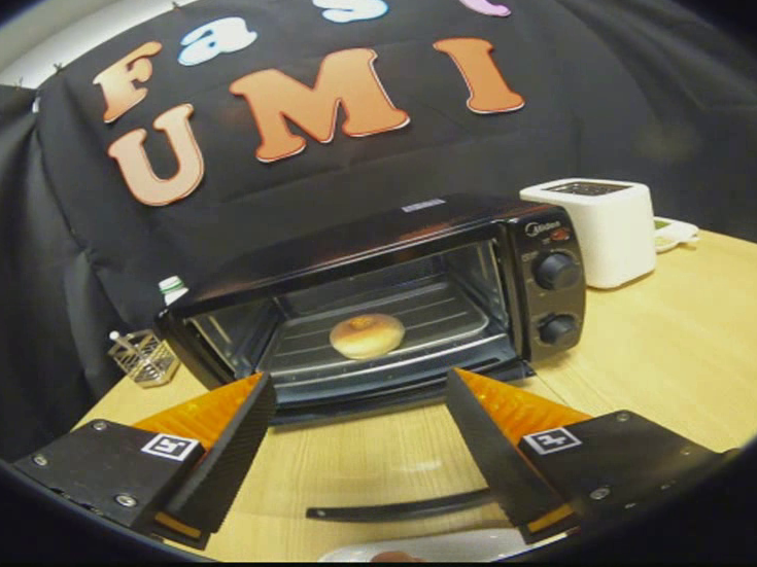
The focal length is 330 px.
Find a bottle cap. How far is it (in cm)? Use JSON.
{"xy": [171, 285], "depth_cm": 44.8}
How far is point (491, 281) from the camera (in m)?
0.26
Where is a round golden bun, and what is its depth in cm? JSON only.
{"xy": [367, 334], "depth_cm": 28.8}
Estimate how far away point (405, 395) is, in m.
0.27
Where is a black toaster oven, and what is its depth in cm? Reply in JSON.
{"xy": [411, 234], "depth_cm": 24.1}
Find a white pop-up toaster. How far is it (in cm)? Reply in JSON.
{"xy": [603, 227], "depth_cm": 32.6}
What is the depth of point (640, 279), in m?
0.32
